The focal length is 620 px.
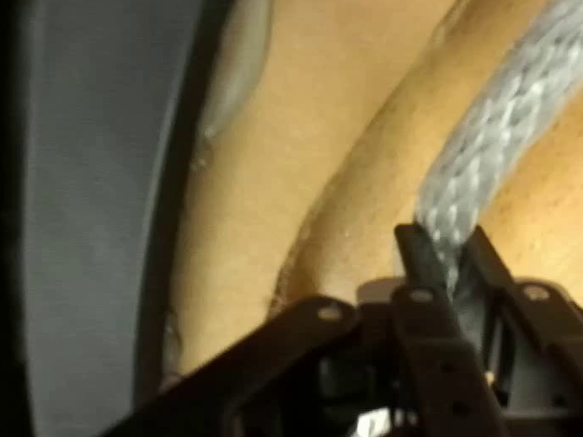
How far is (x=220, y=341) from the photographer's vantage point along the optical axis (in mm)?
179

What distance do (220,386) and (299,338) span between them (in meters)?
0.019

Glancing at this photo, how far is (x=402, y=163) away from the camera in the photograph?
0.608 feet

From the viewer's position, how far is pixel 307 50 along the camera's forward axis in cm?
14.8

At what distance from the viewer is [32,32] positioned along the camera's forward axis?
0.135 metres

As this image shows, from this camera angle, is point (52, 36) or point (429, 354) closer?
point (429, 354)

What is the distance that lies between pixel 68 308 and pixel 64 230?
0.069ft

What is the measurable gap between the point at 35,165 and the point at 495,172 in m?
0.106

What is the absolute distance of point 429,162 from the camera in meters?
0.186

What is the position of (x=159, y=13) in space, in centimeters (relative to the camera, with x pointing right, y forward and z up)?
(-2.6, 12.6, 4.0)

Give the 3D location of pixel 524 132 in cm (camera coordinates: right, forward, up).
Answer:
(5.4, 14.1, 2.0)

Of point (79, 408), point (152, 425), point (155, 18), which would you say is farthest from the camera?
point (79, 408)

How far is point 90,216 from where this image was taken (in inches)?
5.71

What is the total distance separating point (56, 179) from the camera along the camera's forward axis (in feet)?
0.472

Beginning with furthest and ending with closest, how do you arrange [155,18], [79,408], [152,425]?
[79,408], [155,18], [152,425]

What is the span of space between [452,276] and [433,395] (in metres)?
0.074

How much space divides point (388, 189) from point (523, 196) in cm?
4.4

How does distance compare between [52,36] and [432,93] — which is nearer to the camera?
[52,36]

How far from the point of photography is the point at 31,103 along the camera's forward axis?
0.140 meters

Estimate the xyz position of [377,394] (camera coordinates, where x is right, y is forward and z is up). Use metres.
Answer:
(0.017, 0.122, -0.036)

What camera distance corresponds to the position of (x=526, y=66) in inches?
5.42

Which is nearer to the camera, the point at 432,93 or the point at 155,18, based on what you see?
the point at 155,18

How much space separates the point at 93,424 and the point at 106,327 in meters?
0.033
